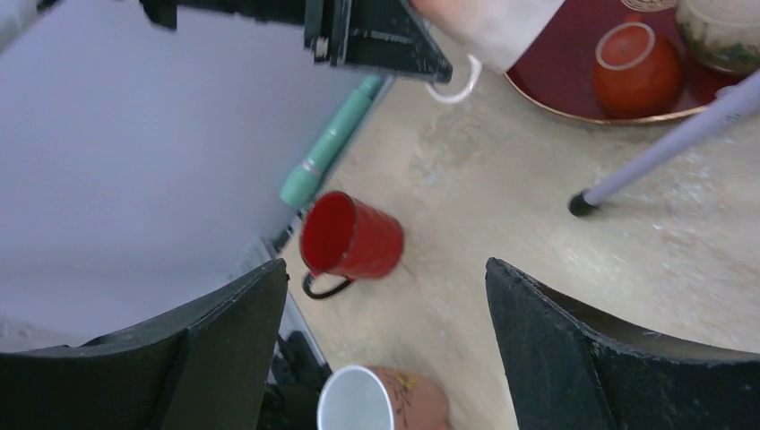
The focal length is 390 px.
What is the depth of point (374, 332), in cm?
44.5
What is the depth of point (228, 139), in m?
0.524
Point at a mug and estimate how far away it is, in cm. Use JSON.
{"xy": [347, 254], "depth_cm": 38.5}
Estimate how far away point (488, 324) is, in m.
0.362
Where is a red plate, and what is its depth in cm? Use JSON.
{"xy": [549, 75], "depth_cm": 38.4}
